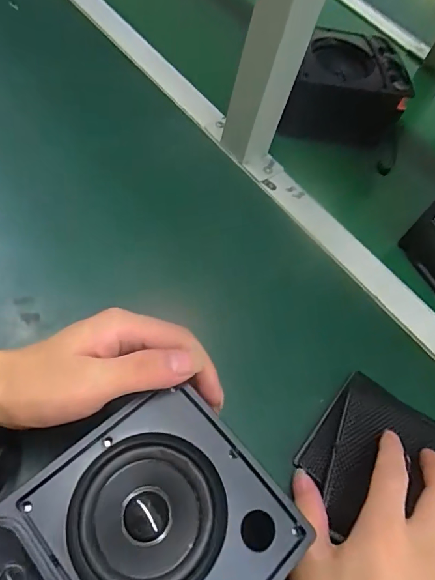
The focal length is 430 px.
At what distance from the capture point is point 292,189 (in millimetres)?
472

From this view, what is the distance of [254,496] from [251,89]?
14.49 inches

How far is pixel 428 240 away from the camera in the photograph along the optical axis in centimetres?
43.3

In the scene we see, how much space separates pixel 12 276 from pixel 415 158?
22.89 inches

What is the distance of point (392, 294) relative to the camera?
0.422 meters

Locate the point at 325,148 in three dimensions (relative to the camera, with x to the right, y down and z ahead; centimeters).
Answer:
(13.7, -18.0, 54.7)

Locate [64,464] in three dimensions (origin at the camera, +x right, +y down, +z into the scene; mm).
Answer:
(-79, 89, 220)

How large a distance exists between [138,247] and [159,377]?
1.228 ft

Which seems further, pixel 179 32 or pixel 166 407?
pixel 179 32

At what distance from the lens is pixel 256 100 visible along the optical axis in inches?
16.93

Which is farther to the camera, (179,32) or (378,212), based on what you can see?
(179,32)

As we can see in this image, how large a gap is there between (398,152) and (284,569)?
1.671ft

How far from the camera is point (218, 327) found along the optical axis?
0.500 meters

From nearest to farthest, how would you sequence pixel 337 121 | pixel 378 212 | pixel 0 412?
pixel 0 412
pixel 337 121
pixel 378 212

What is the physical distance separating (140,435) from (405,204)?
0.539 m

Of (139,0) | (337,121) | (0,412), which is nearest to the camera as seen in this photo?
(0,412)

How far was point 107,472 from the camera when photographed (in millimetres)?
229

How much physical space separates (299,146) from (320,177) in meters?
0.068

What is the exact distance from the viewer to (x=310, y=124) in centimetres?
51.3

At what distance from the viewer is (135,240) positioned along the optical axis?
0.597 m

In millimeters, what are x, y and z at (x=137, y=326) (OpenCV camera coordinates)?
(-47, 21, 253)

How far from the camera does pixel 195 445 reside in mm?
235

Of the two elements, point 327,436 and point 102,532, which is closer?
point 102,532
